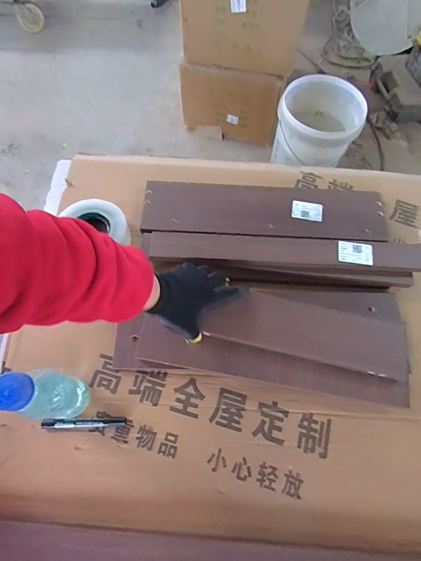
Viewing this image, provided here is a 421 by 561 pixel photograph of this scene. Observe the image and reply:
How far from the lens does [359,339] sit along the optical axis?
1.715 ft

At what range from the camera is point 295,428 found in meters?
0.515

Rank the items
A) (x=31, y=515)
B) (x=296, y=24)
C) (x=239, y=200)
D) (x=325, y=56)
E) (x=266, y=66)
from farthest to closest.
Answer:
(x=325, y=56)
(x=266, y=66)
(x=296, y=24)
(x=239, y=200)
(x=31, y=515)

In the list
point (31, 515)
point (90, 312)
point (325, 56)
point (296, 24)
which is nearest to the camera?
point (90, 312)

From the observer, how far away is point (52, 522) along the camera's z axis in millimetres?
452

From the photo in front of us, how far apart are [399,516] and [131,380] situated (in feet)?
1.474

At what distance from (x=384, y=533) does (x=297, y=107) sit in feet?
4.613

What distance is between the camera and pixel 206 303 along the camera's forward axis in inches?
19.13

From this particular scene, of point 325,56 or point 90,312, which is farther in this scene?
point 325,56

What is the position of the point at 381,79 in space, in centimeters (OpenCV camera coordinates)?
(89.9, -105.6, 168.9)

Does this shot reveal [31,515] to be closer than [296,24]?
Yes

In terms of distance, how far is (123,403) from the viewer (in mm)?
521

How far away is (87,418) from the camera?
20.00 inches

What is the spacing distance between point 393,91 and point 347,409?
5.588 ft

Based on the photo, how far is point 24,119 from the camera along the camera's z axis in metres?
1.527

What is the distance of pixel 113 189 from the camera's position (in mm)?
661

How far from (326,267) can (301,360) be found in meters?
0.174

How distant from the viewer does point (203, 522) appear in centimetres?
45.9

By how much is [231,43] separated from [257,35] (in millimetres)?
105

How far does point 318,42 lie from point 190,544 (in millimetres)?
2348

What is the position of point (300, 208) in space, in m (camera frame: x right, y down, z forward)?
(0.183, -0.146, 0.654)

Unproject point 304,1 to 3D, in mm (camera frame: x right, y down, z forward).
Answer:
(323, -956, 1101)

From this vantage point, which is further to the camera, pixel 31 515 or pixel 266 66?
pixel 266 66
